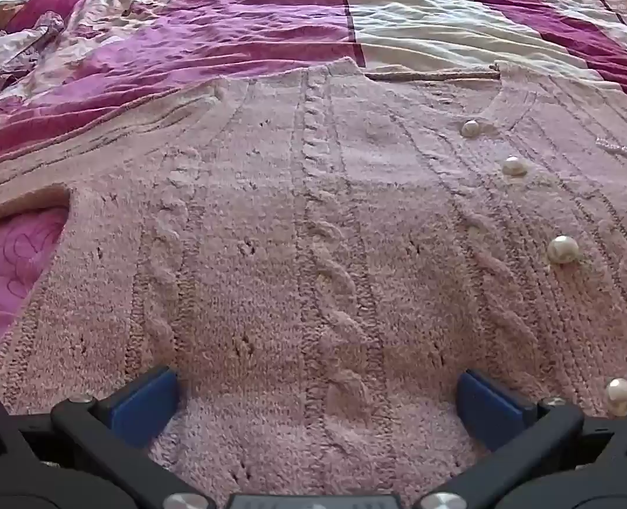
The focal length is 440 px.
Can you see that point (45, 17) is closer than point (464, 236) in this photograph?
No

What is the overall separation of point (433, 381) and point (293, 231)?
92mm

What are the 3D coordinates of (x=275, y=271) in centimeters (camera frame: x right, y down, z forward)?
(-1.5, 0.7, 17.7)

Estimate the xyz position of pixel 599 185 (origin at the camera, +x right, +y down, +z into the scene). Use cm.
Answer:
(15.5, -3.9, 20.1)

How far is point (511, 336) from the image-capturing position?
5.63 inches

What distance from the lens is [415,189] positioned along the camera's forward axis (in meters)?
0.212

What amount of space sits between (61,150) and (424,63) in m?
0.346

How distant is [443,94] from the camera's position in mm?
337

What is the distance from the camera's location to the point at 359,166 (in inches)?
9.28

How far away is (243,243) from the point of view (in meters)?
0.191

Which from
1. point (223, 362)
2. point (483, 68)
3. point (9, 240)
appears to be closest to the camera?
point (223, 362)

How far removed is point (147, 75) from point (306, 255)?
0.394 metres

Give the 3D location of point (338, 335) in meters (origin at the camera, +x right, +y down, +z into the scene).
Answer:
(0.009, 0.028, 0.151)

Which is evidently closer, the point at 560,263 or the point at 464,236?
the point at 560,263

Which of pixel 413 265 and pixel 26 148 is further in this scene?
pixel 26 148

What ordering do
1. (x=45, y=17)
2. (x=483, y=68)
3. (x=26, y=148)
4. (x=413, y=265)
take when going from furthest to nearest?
1. (x=45, y=17)
2. (x=483, y=68)
3. (x=26, y=148)
4. (x=413, y=265)

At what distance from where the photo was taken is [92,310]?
163 millimetres

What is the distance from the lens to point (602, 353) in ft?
0.429

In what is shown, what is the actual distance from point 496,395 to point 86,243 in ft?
0.605

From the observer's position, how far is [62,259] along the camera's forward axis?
0.177 metres

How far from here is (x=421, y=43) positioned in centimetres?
45.6

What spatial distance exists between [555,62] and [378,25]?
26.6cm

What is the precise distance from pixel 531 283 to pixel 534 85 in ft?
0.880
